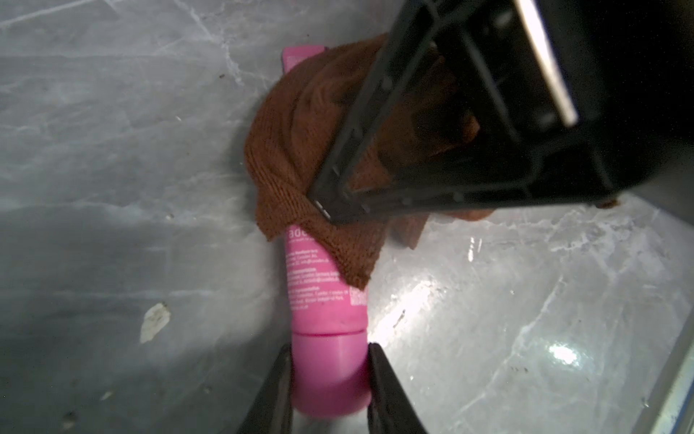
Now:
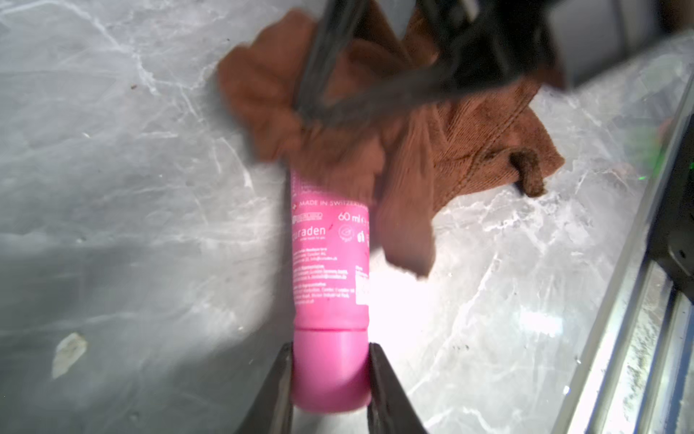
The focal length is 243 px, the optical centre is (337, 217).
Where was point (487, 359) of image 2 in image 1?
[546, 386]
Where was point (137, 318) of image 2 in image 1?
[215, 297]
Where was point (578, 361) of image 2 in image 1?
[645, 404]
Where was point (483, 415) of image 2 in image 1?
out of view
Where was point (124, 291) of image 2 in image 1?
[204, 270]
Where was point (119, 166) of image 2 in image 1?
[205, 151]
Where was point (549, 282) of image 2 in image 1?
[617, 313]
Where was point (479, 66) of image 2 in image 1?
moved
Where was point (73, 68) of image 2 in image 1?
[170, 55]
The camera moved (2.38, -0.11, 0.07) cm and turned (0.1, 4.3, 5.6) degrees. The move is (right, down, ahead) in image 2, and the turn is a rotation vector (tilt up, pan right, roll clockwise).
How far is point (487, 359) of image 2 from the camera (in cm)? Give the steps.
Match in image 1: (546, 386)
Lens distortion: small, but non-square pixels can throw off triangulation
Depth by eye: about 13.1 cm
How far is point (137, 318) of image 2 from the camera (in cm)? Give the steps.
Match in image 1: (215, 297)
Lens distortion: small
Without the rotation = (215, 297) rotated by (-0.1, -4.3, -5.6) degrees = (200, 314)
Parallax in x = 200 - 137 = 63 px
Pixels from centre = 200 - 337 = -137 px
Depth = (focal length * move right - pixels from centre * move ahead) / parallax = (243 * 2.38 - (-137) * 0.07) / 63 = (578.34 - (-9.59)) / 63 = 587.93 / 63 = 9.3 cm
